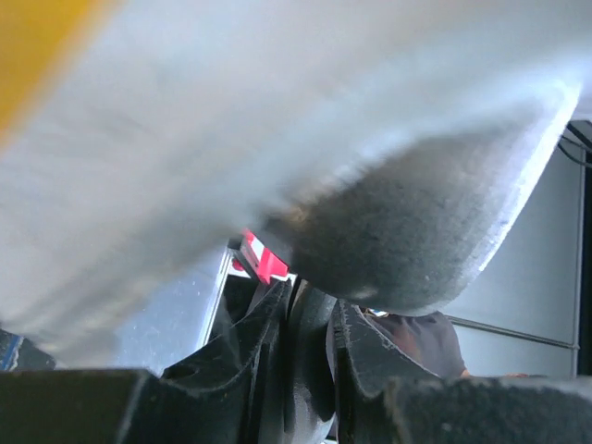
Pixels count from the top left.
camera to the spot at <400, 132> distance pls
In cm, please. 8.6 cm
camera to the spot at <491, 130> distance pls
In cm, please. 8.5 cm
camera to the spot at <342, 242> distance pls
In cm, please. 9.4 cm
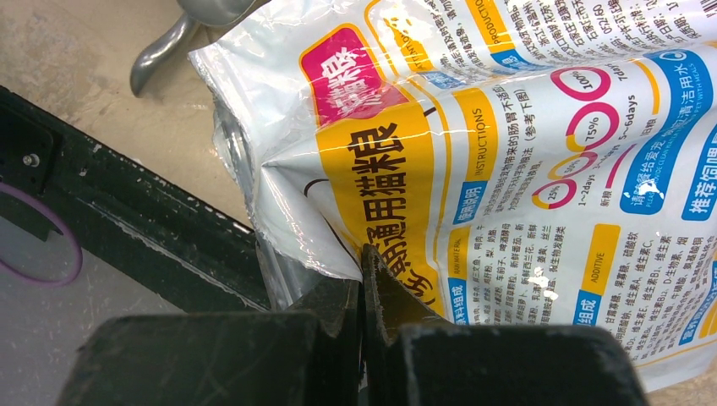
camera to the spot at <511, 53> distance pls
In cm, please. 15.2 cm
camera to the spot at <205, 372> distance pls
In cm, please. 3.1 cm
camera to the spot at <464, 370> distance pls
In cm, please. 3.1 cm
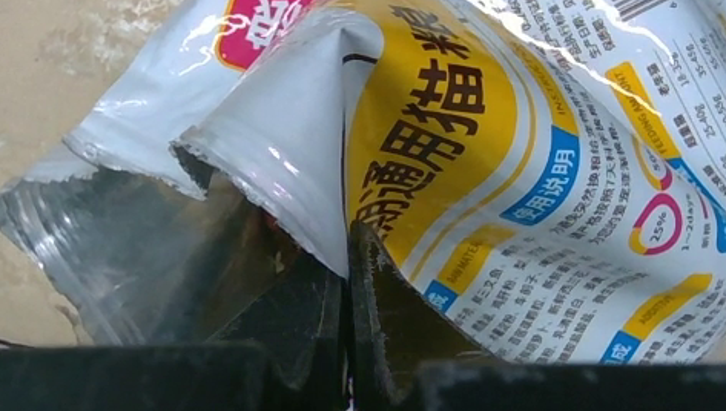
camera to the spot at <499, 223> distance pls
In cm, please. 17.5 cm
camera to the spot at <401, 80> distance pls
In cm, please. 14.2 cm
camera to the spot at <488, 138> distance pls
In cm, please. 15.6 cm
